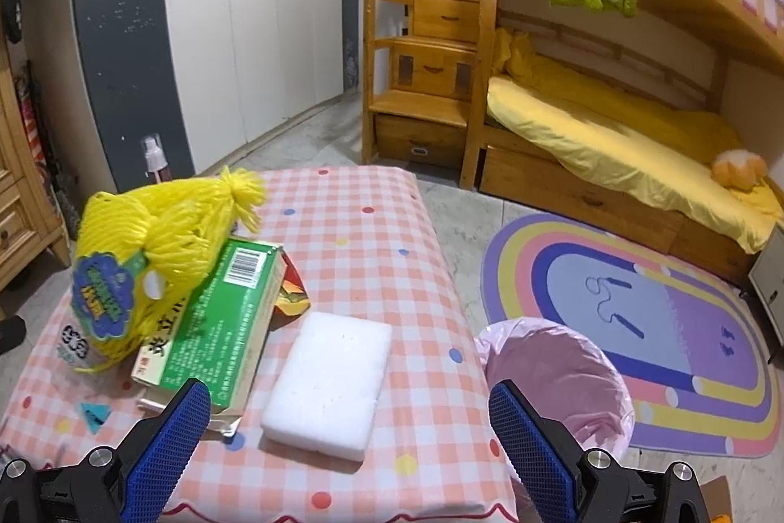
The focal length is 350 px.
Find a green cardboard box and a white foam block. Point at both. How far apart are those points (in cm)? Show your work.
Green cardboard box: at (214, 333), depth ≈ 23.5 cm
White foam block: at (331, 384), depth ≈ 22.0 cm
Gap across the image ≈ 9.0 cm
Depth gap = 23.5 - 22.0 = 1.5 cm
Total distance = sqrt(gap across the image^2 + depth gap^2) = sqrt(9.0^2 + 1.5^2) = 9.1 cm
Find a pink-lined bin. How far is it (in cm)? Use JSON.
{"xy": [559, 372], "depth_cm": 49.2}
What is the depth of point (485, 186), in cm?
127.9
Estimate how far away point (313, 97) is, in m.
1.989
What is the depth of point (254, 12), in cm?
123.4
